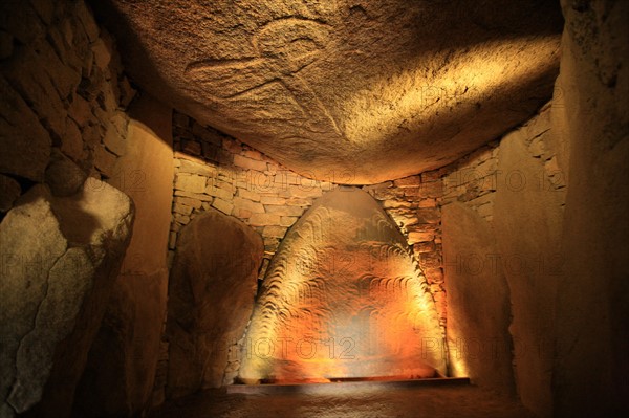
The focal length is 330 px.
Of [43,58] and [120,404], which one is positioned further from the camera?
[120,404]

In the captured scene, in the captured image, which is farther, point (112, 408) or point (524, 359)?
point (524, 359)

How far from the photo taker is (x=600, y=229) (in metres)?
1.30

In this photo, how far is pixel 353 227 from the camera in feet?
13.6

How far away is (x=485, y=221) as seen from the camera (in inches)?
138

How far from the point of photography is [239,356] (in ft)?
11.6

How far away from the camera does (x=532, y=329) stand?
2848 millimetres

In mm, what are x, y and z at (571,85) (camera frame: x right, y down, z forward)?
(1241, -597, 1595)

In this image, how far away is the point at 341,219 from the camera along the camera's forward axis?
417cm

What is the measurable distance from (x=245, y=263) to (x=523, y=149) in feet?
9.63

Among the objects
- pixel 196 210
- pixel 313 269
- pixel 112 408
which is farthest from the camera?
pixel 313 269

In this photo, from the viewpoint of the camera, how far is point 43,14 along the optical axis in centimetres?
149

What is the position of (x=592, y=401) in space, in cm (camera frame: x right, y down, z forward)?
(111, 77, 131)

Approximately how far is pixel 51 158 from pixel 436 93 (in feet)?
8.51

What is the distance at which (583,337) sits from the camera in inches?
54.8

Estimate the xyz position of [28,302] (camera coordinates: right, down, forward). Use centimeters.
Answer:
(-115, 38, 133)

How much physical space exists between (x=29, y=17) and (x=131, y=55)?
987 mm

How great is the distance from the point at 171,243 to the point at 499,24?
9.96ft

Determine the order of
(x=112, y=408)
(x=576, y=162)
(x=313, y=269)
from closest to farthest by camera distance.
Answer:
(x=576, y=162)
(x=112, y=408)
(x=313, y=269)

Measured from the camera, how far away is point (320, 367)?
3689mm

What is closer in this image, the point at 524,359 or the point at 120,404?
the point at 120,404

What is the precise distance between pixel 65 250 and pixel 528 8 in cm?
273

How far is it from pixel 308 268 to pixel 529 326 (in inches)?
87.3
